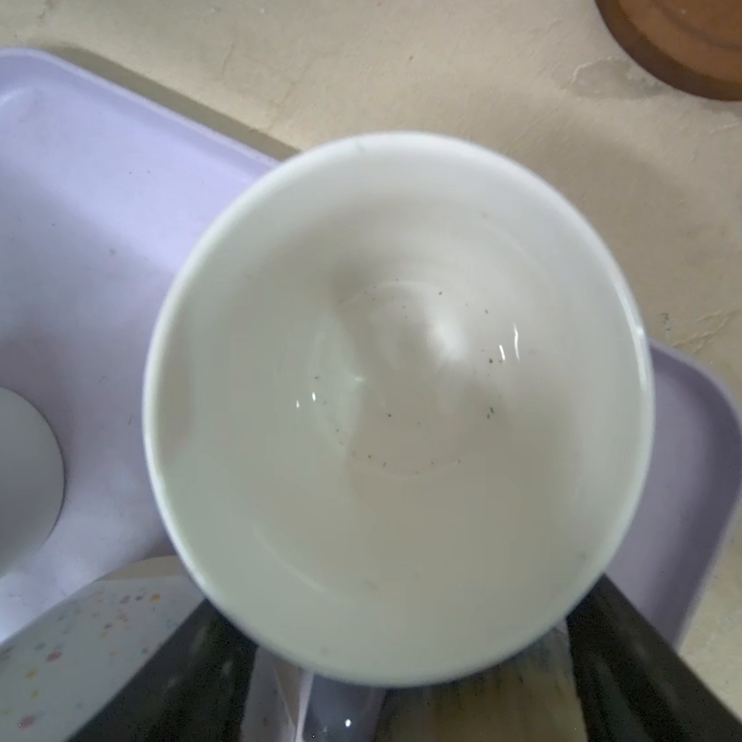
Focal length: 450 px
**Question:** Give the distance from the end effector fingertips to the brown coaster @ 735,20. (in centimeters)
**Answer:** 20

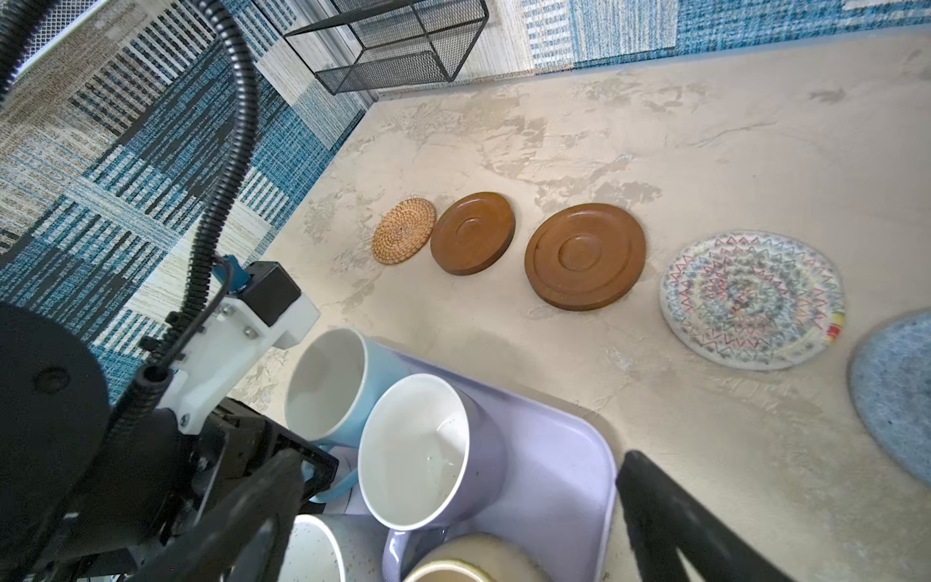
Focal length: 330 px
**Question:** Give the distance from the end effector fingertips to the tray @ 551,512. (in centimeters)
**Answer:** 19

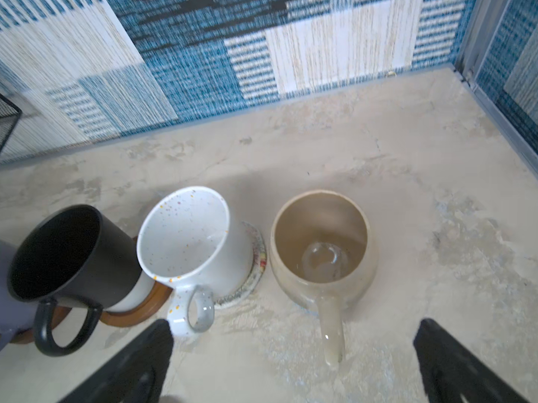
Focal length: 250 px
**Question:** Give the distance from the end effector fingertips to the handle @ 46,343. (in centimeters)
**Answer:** 25

